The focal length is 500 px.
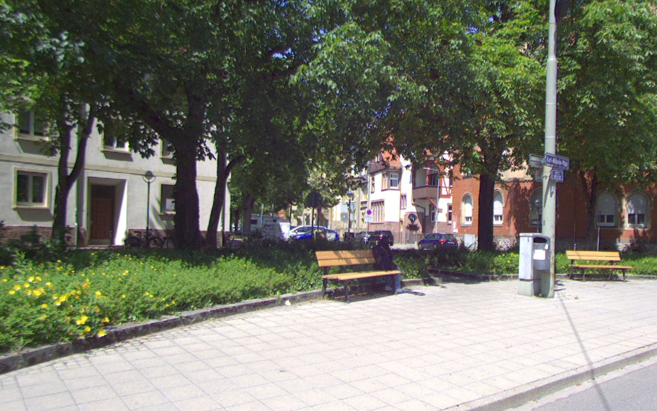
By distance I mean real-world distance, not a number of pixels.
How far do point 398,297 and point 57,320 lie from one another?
5775 millimetres

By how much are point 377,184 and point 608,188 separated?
32.4 metres

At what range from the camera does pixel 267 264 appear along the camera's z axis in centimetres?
905

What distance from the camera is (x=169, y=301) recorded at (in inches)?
256

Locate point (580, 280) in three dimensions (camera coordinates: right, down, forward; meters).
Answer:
(7.11, 2.03, 13.72)

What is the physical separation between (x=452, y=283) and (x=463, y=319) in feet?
14.8

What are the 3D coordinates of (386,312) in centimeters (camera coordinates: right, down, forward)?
(89, 159, 763)

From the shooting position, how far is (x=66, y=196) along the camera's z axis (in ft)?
71.1

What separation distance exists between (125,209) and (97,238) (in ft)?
6.58

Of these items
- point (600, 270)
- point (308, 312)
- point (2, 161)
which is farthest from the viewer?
point (2, 161)

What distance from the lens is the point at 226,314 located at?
700 centimetres

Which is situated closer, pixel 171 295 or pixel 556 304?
pixel 171 295

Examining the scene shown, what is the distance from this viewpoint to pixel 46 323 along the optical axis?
4.88 metres

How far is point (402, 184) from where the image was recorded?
198 feet

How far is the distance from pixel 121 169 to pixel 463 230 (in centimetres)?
2752

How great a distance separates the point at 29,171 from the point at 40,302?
2178 cm

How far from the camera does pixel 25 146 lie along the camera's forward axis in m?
23.8

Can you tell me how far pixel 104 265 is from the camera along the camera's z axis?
773cm

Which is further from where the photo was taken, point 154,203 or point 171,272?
point 154,203

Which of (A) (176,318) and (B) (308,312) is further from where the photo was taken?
(B) (308,312)

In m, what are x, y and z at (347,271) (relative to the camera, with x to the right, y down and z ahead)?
(0.34, 1.15, 8.97)

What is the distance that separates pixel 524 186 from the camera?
35389 mm

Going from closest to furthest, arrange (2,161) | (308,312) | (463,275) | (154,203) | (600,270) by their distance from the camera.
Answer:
(308,312) < (463,275) < (600,270) < (2,161) < (154,203)
